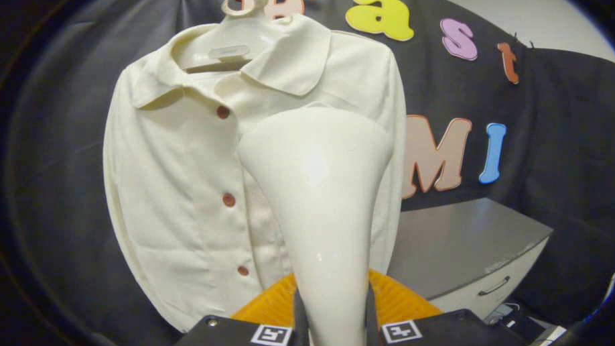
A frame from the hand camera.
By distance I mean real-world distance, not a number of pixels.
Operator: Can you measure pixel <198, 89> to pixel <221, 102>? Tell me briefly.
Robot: Somewhere around 3.3 cm.
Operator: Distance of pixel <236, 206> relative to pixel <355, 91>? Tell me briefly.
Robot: Best guess: 18.5 cm.
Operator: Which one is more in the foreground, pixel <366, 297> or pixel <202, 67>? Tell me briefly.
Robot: Pixel <366, 297> is nearer.
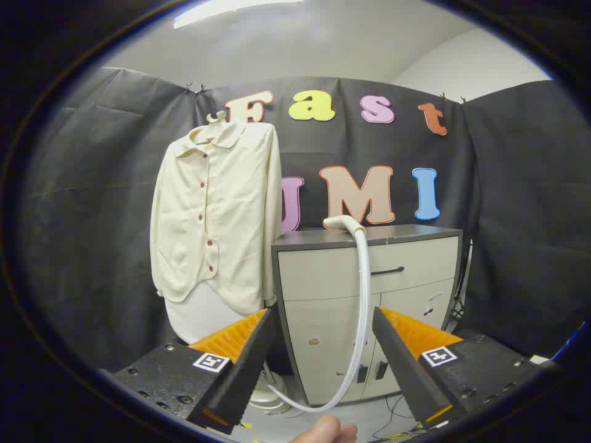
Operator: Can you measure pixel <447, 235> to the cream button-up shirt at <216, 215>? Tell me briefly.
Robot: Somewhere around 63.6 cm.
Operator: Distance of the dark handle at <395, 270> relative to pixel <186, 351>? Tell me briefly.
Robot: Best guess: 48.5 cm.
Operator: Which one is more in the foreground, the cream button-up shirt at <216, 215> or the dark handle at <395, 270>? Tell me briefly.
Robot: The dark handle is nearer.
